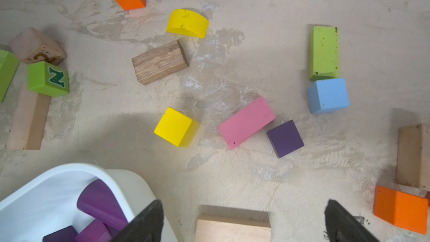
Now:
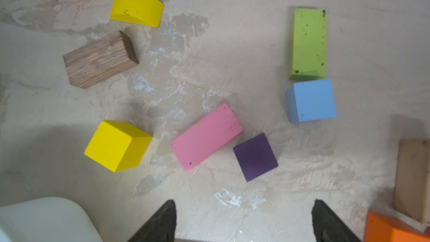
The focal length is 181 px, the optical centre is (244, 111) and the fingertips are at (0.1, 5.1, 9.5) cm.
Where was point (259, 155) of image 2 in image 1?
[290, 136]
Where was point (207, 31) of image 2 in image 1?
[243, 42]
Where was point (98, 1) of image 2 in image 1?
[156, 17]
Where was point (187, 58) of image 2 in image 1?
[227, 62]
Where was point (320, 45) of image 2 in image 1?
[334, 53]
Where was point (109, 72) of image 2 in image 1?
[167, 72]
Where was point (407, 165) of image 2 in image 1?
[405, 146]
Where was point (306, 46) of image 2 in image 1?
[323, 54]
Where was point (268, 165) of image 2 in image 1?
[296, 145]
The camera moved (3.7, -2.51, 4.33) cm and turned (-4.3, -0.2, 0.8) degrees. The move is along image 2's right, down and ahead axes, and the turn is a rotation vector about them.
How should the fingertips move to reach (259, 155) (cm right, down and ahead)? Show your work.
In image 1: (290, 136)
Lens distortion: small
Corrected for the turn = (290, 136) rotated by (4.3, 0.2, -0.8) degrees = (291, 122)
Disparity in y = 122 - 155 = -33 px
Pixels from centre = 122 - 111 = 11 px
Depth = (focal length * move down - pixels from centre * move ahead) / disparity = (181 * (-2.51) - 11 * 4.33) / (-33) = (-454.31 - 47.63) / (-33) = -501.94 / (-33) = 15.2 cm
Right of the camera: about 1.2 cm
Down from the camera: about 3.5 cm
Offset = (right, down, depth) - fingertips = (1.2, 3.5, 15.2) - (0.1, 5.1, 9.5) = (1.1, -1.6, 5.7) cm
Is that point where the fingertips would close? no
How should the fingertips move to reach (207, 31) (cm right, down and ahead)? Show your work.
In image 1: (243, 42)
Lens distortion: small
Corrected for the turn = (243, 42) rotated by (4.3, 0.2, -0.8) degrees = (243, 26)
Disparity in x = 243 - 207 = 36 px
Pixels from centre = 243 - 244 = -1 px
Depth = (focal length * move right - pixels from centre * move ahead) / disparity = (181 * 3.7 - (-1) * 4.33) / 36 = (669.7 - (-4.33)) / 36 = 674.03 / 36 = 18.7 cm
Right of the camera: about -3.8 cm
Down from the camera: about -7.6 cm
Offset = (right, down, depth) - fingertips = (-3.8, -7.6, 18.7) - (0.1, 5.1, 9.5) = (-3.9, -12.7, 9.2) cm
Is that point where the fingertips would close? no
